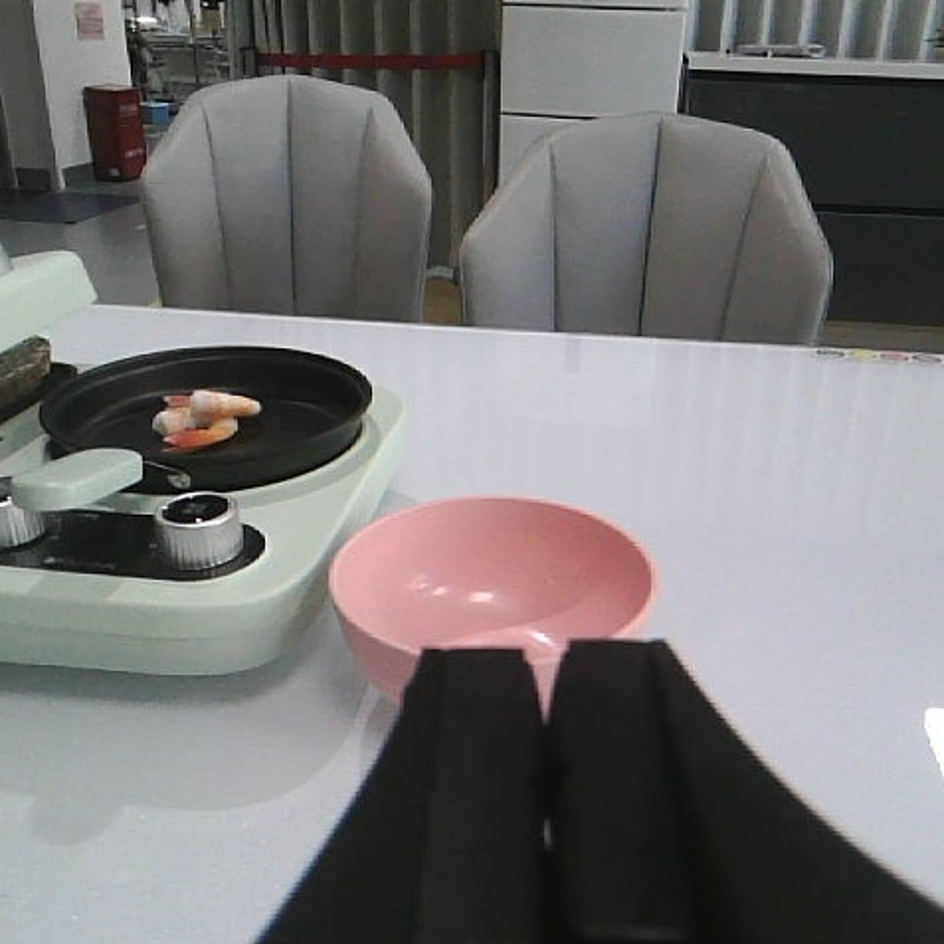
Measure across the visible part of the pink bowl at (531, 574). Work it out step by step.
Real size ≈ 12.5 cm
Edges: (332, 593), (648, 606)
Apparent size = √((648 - 332)² + (606 - 593)²) = 316 px
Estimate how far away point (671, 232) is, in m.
1.341
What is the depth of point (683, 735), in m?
0.091
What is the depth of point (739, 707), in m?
0.418
